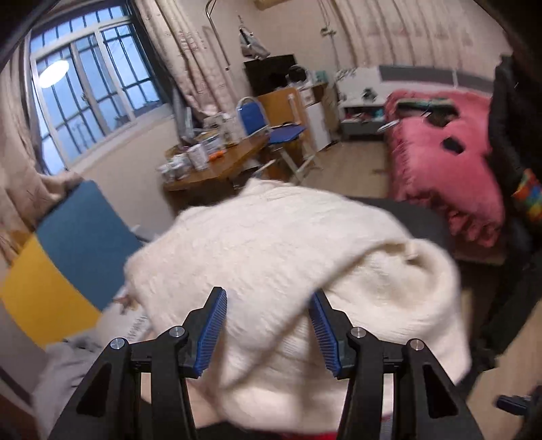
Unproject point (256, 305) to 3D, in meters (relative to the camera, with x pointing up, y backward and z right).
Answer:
(-0.038, -0.110, -0.006)

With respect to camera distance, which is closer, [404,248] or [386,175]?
[404,248]

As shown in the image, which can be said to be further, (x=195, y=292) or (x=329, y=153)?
(x=329, y=153)

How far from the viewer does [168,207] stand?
1224mm

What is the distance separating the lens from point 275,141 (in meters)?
1.39

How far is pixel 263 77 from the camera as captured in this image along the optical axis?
1653 mm

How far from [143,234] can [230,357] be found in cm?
82.9

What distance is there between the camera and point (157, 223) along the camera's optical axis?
3.925 feet

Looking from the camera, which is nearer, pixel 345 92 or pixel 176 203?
pixel 176 203

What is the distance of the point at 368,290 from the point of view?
0.11 metres

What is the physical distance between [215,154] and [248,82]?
1159 mm

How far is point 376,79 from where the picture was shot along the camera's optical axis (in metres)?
1.57

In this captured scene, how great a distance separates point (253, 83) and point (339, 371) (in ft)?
7.26

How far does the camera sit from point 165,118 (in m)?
1.11

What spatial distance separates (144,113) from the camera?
104.0cm

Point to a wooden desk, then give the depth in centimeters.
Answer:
[217, 166], 100.2 centimeters

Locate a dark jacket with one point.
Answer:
[515, 135]

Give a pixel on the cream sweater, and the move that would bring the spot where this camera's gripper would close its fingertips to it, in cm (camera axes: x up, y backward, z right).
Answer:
(288, 257), offset (2.1, 0.4, 1.3)

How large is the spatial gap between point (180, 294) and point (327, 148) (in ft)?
7.65

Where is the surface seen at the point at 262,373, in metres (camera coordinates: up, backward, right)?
(-0.082, -0.105, -0.003)

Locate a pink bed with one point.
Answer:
[447, 159]
